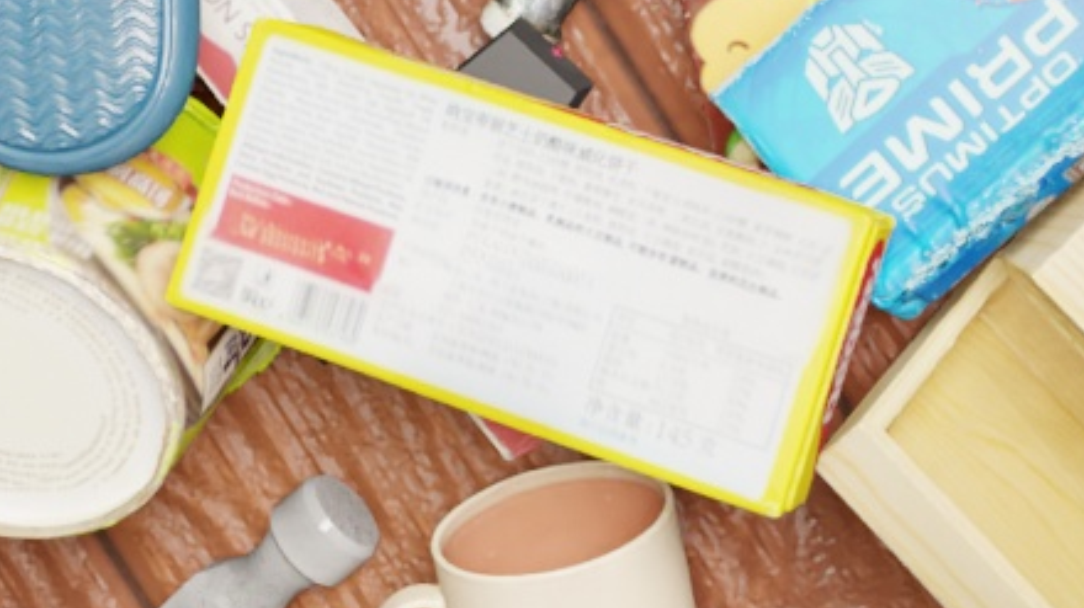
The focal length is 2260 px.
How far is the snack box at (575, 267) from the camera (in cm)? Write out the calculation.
Edges: (212, 152), (843, 359)
Physical size ≈ 19.7 cm
Size in pixels = √((843 − 212)² + (359 − 152)²) = 664 px
Depth = focal length × physical size ÷ size in pixels = 2260 × 19.7 ÷ 664 = 67.1 cm
